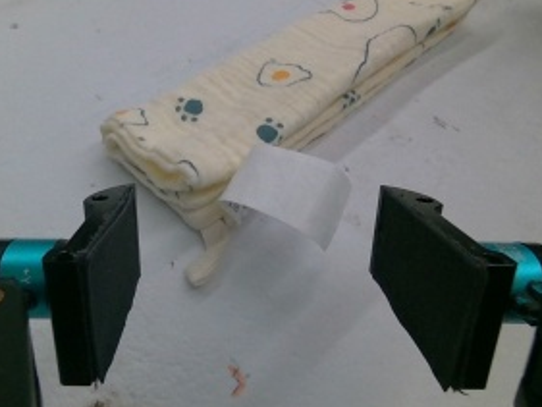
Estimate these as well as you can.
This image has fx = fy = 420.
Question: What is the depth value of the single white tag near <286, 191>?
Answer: 15.8 centimeters

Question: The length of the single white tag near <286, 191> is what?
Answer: 4.3 centimeters

